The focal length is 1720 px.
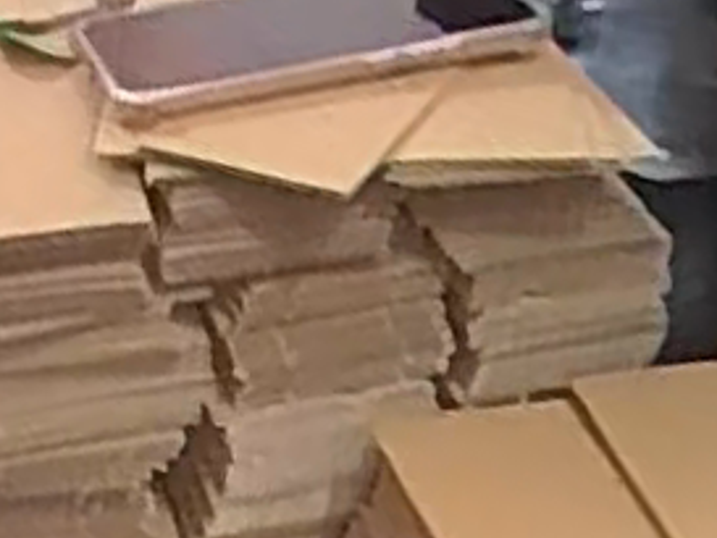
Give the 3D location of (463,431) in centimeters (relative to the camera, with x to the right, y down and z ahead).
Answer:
(3.9, 6.0, 64.2)

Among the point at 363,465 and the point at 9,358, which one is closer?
the point at 9,358

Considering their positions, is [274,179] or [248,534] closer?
[274,179]

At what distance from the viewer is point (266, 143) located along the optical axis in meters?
0.578

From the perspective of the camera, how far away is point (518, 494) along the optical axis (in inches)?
24.42

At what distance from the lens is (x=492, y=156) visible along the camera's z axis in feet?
1.970

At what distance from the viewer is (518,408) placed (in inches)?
25.34

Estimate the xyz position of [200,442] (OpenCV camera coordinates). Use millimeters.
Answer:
(-58, 64, 632)

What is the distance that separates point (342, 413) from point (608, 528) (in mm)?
105

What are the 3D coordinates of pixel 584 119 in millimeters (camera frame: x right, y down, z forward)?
(80, -54, 622)

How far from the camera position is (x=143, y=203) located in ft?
1.911

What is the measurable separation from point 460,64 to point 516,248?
69 millimetres

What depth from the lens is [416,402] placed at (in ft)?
2.109

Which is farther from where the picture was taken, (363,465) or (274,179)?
(363,465)

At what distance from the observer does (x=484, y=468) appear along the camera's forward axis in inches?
24.83

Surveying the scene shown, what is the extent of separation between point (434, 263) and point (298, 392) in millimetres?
69

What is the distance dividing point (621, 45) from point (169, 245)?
0.726ft

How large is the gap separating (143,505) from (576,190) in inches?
7.68

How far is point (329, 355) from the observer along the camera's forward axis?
62.8 cm

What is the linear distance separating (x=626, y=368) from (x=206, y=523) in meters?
0.173

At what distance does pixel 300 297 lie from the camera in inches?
24.11
